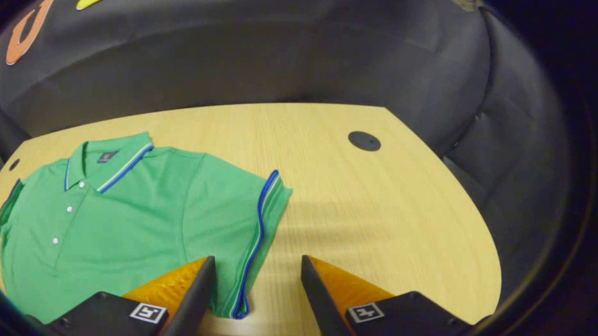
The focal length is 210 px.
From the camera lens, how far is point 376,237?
7.00 inches

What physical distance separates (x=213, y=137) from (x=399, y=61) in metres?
0.419

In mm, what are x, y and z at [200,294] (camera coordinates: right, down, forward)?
(-51, 82, 86)

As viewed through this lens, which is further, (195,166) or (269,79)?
(269,79)

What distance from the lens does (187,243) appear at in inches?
5.76

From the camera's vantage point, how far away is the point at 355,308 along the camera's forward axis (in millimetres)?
69

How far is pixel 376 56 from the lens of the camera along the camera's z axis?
0.343 m

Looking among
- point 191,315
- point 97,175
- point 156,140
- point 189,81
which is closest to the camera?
point 191,315

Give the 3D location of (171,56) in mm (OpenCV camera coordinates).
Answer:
(-209, -229, 260)

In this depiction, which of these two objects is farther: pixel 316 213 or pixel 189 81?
pixel 189 81

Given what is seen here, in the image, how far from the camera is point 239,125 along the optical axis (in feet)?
1.014

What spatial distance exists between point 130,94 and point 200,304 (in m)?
0.430

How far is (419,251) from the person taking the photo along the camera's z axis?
16.6cm

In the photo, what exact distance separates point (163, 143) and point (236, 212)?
18.1 centimetres

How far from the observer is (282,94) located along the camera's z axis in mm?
385

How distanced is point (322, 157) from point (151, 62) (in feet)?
1.151

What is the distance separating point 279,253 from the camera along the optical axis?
0.155m
